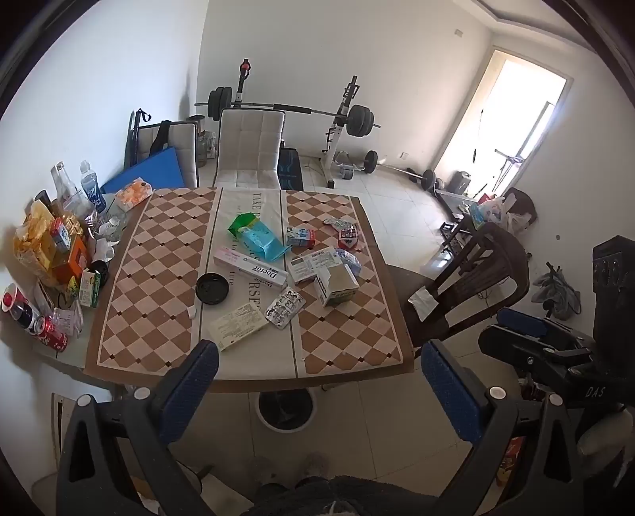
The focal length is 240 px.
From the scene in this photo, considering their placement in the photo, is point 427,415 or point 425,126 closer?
point 427,415

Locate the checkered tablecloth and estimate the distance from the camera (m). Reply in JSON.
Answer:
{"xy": [158, 278], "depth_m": 0.571}

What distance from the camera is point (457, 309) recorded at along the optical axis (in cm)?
179.3

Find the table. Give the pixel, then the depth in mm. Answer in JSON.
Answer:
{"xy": [254, 381], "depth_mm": 492}

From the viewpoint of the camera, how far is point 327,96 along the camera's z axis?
6.587 ft

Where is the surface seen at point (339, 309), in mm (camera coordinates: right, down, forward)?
(57, 110, 660)

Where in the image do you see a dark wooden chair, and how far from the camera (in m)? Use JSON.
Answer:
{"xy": [468, 278], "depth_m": 1.054}

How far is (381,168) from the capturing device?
2.92 m

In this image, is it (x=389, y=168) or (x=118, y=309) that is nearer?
(x=118, y=309)

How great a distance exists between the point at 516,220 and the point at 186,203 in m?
2.45

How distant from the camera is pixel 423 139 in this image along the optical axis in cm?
255.0

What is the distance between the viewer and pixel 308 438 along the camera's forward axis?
100.1 cm

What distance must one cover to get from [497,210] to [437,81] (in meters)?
1.63

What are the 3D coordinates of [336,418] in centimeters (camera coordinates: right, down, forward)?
(8.9, 77.3, 109.7)

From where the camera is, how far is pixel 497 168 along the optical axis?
9.244 ft

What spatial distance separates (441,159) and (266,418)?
3379mm

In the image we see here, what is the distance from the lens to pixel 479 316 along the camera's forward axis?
937 mm

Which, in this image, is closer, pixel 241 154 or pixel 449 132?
pixel 241 154

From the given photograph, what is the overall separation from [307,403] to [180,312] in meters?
0.69

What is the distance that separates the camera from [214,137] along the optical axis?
2.05 m
